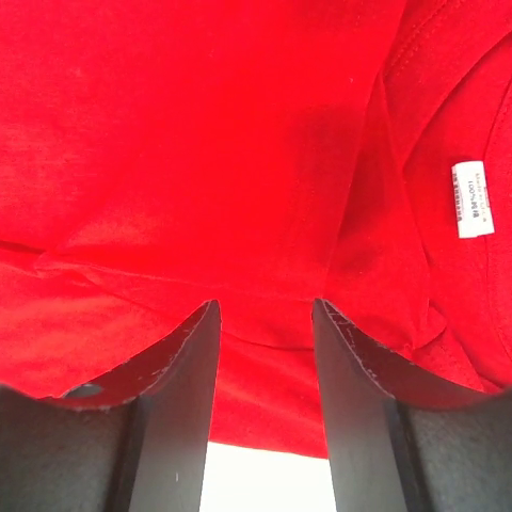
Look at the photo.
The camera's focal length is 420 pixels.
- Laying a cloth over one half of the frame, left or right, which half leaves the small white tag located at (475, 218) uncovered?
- Left.
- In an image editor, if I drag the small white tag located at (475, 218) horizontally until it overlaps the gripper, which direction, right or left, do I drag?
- Left.
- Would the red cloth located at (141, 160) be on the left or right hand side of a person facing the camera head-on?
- Right.
